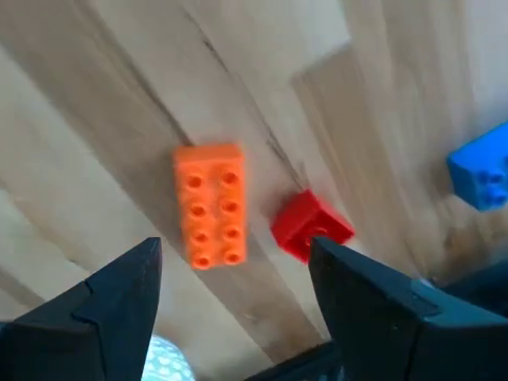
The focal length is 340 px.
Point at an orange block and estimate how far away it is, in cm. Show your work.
Position in the image: (209, 206)
Opposite edges: (207, 144), (217, 266)
Apparent size = √((217 - 207)² + (266 - 144)²) = 122 px
Physical size ≈ 6.5 cm
Depth = focal length · physical size / apparent size = 340 · 6.5 / 122 = 18.1 cm
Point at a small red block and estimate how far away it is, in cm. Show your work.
Position in the image: (311, 224)
Opposite edges: (287, 253), (331, 206)
Apparent size = √((331 - 287)² + (253 - 206)²) = 64 px
Physical size ≈ 3.4 cm
Depth = focal length · physical size / apparent size = 340 · 3.4 / 64 = 18.1 cm
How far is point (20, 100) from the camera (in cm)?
15.2
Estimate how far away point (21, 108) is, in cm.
15.4
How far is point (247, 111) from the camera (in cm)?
16.8
